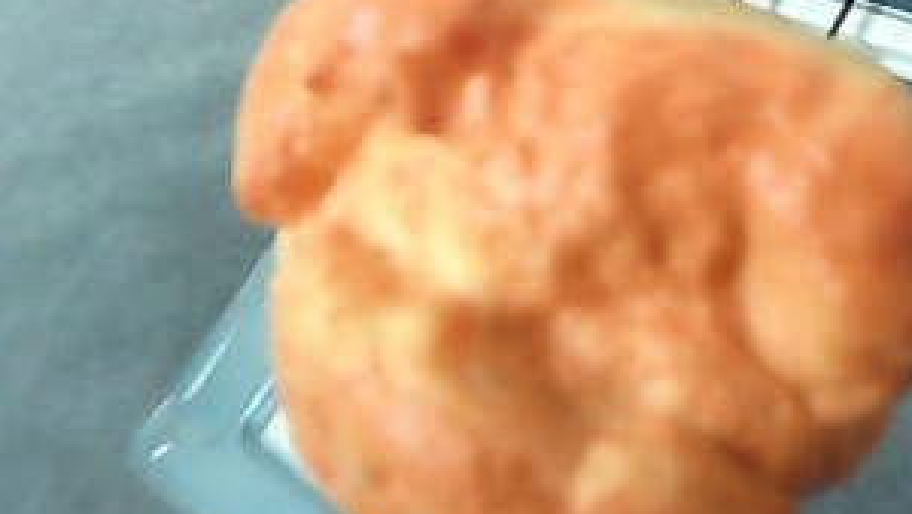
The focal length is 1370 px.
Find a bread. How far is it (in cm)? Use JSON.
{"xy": [624, 260], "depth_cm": 8.1}
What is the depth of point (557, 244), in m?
0.080
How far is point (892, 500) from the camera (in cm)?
29.4
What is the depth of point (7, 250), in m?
0.475
